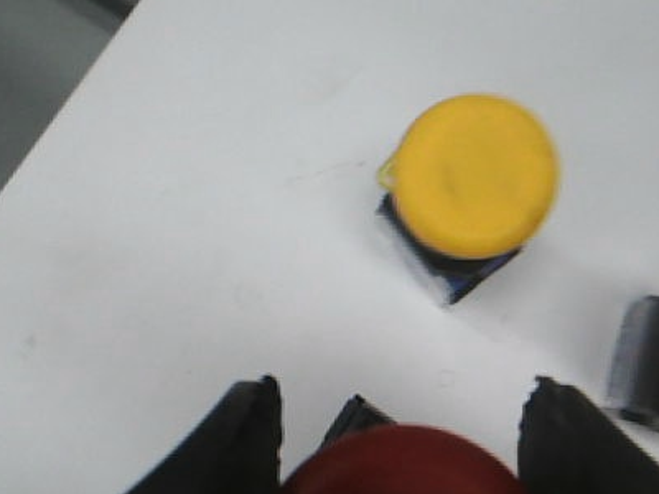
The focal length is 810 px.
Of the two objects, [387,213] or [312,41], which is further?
[312,41]

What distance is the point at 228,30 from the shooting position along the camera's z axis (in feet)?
0.876

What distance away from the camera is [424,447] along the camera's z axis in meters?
0.103

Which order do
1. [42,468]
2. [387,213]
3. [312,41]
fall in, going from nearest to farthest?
[387,213], [42,468], [312,41]

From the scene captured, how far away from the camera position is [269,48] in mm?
266

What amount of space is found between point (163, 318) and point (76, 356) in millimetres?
27

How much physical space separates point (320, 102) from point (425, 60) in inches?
1.47

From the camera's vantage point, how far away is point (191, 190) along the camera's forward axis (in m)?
0.257

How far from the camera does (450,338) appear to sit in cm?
24.5

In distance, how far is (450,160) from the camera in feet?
0.584

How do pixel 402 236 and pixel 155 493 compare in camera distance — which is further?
pixel 402 236

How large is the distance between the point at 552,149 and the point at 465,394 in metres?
0.092

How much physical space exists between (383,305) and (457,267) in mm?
40

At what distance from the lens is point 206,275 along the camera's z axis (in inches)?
9.92

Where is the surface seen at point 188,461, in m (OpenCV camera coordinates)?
(-0.016, 0.025, 0.097)

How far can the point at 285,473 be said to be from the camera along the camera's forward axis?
0.240 metres

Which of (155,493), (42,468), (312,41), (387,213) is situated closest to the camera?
(155,493)

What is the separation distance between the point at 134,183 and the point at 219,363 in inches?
2.45

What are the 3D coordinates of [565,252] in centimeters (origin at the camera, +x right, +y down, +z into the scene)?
(7.4, 0.2, 24.8)

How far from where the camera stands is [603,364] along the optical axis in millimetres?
241

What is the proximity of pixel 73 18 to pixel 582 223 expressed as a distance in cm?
93.9

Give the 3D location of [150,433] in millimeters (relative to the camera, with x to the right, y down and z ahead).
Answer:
(-52, 55, 244)
